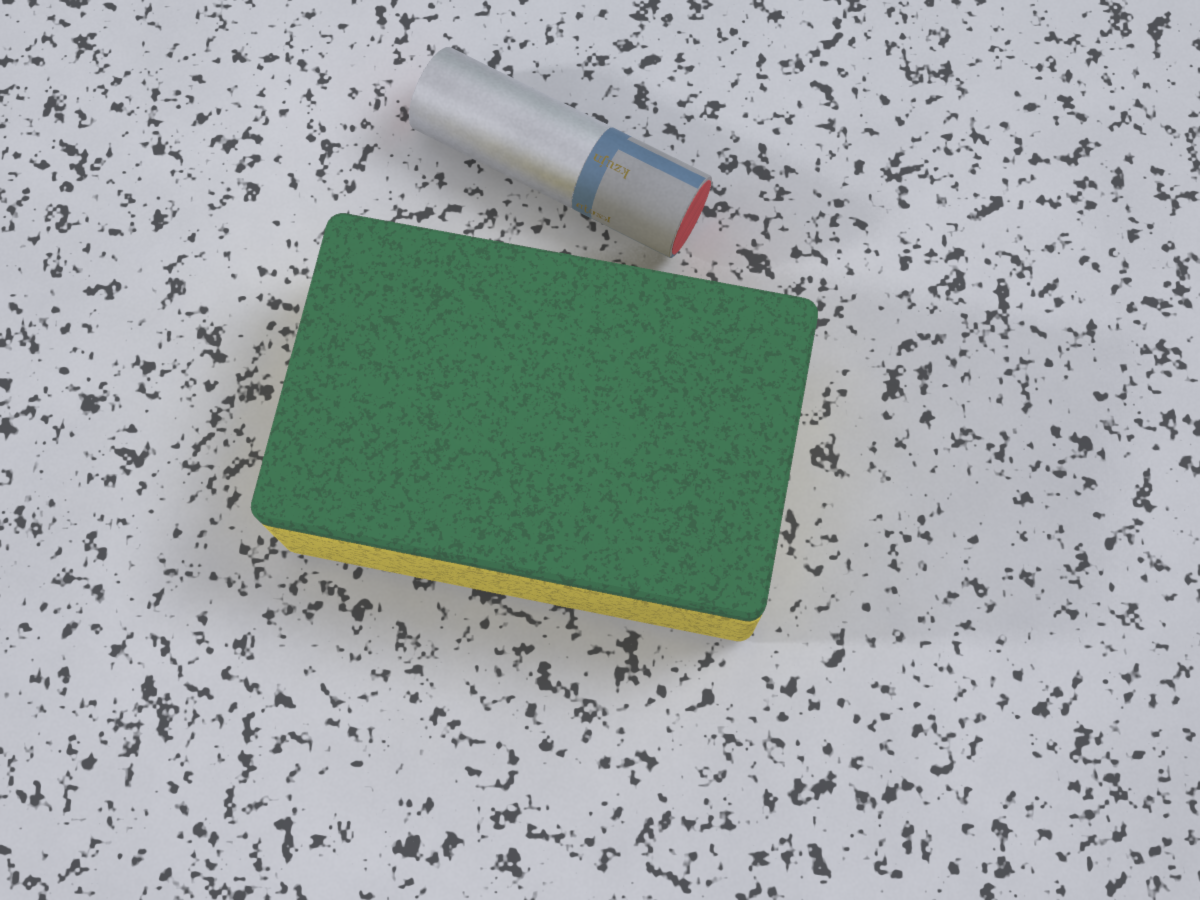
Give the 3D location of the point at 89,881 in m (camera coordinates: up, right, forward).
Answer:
(-0.092, -0.109, 0.331)

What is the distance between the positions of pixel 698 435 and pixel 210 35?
0.167 meters

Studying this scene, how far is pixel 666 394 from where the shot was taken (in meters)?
0.322

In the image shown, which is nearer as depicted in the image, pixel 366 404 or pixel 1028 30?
pixel 366 404

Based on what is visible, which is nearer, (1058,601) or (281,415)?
(281,415)

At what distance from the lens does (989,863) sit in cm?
32.9

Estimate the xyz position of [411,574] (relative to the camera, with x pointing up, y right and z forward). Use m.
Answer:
(-0.027, -0.042, 0.343)

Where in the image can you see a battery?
[559, 151]

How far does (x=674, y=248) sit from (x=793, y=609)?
0.087 meters

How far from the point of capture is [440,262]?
33.0 centimetres

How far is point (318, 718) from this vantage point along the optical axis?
13.35 inches

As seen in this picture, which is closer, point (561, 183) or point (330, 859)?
point (330, 859)

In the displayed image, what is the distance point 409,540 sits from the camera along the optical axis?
0.314 m

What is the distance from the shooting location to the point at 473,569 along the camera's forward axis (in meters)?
0.321

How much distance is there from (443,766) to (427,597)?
1.47 inches

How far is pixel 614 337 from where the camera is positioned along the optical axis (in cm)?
32.5

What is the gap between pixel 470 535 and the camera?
1.031ft

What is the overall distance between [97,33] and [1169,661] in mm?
294
